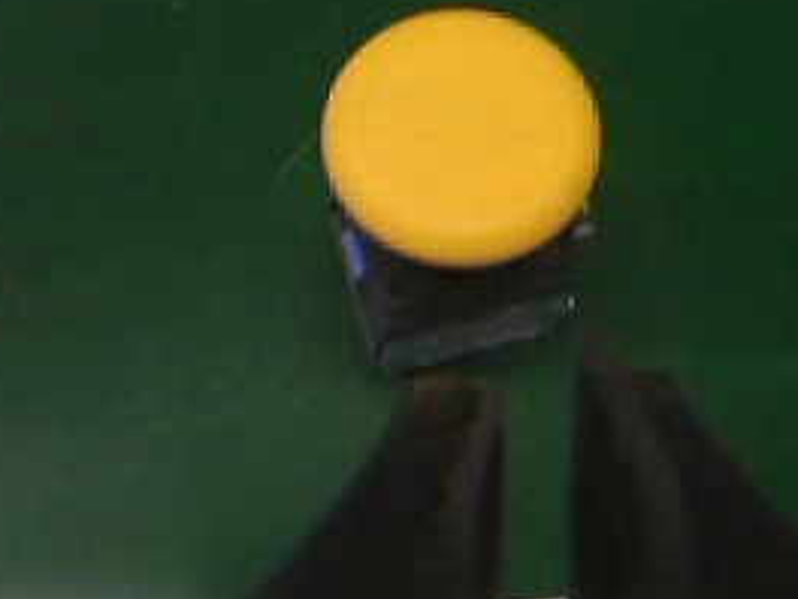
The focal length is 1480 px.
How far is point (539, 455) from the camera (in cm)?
26.0
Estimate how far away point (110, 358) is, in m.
0.261
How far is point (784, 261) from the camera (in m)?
0.277
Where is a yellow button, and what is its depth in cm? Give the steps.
Pixel: (457, 128)
Edge pixels: (321, 139), (600, 139)
Size in pixels = 600 - 321 = 279 px
Real size ~ 4.2 cm
Distance from the camera = focal length * real size / size in pixels = 1480 * 4.2 / 279 = 22.3 cm
